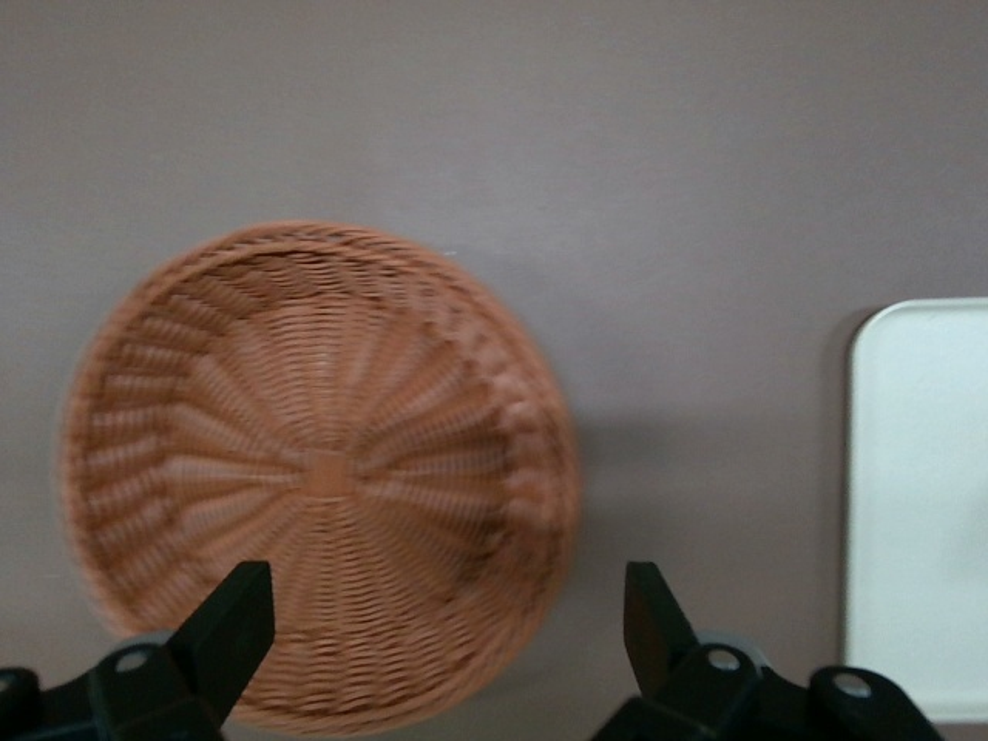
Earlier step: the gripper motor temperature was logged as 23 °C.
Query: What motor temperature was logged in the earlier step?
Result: The logged motor temperature was 23 °C.
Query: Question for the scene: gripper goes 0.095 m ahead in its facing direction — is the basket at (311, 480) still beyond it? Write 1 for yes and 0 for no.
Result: 1
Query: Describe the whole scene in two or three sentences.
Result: A round, orange-brown wicker basket sits empty on a plain grey surface. On the right, part of a white, tray-like object with rounded corners is in view. Two black gripper fingers reach in from the bottom of the photo.
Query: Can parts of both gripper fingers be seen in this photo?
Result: Yes, both are visible.
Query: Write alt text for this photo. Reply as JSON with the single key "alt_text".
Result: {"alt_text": "An empty round wicker basket and part of a white tray-like object on a grey surface, with black gripper fingers at the bottom"}
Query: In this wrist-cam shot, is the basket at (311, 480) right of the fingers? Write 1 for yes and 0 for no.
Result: 0
